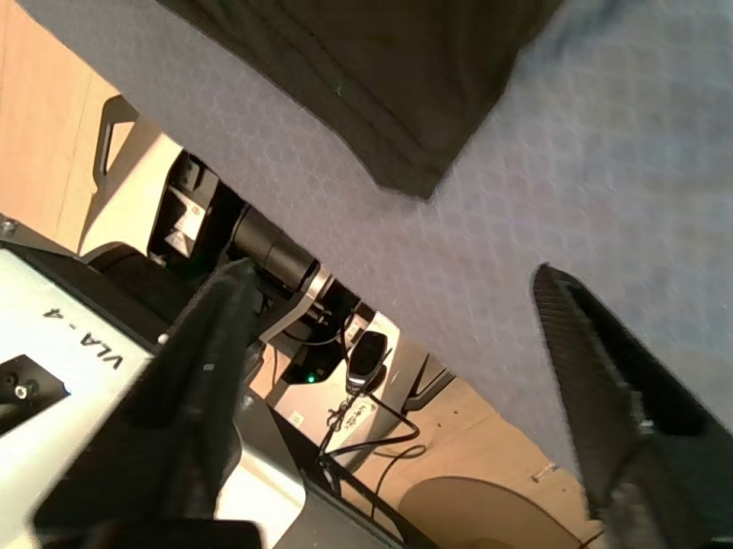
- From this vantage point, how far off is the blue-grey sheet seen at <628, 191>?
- 13.3cm
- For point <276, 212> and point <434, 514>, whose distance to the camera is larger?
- point <434, 514>
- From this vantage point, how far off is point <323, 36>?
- 13.4cm
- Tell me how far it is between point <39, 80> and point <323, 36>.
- 115.1cm
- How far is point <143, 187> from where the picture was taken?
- 68.3cm
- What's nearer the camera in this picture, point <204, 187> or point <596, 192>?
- point <596, 192>
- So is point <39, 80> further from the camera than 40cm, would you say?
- yes
